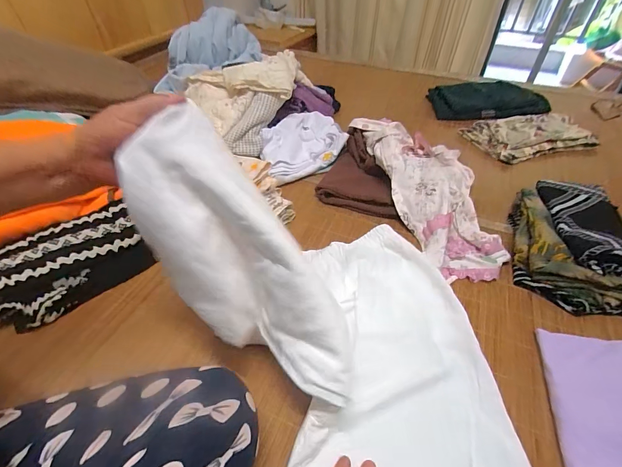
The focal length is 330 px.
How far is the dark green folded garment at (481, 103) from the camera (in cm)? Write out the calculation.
Edge pixels: (430, 103), (544, 96)
True span ~ 38.9 cm
Span in pixels = sqrt((544 - 430)**2 + (103 - 96)**2) = 114 px
Distance from the camera = focal length * true span / span in pixels = 330 * 38.9 / 114 = 112.6 cm
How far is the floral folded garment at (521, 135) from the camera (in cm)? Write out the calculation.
Edge pixels: (459, 130), (598, 144)
True span ~ 41.0 cm
Span in pixels = sqrt((598 - 459)**2 + (144 - 130)**2) = 140 px
Distance from the camera = focal length * true span / span in pixels = 330 * 41.0 / 140 = 96.6 cm
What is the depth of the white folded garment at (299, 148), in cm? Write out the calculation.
Edge pixels: (270, 174), (347, 133)
True span ~ 23.1 cm
Span in pixels = sqrt((347 - 270)**2 + (174 - 133)**2) = 87 px
Distance from the camera = focal length * true span / span in pixels = 330 * 23.1 / 87 = 87.6 cm
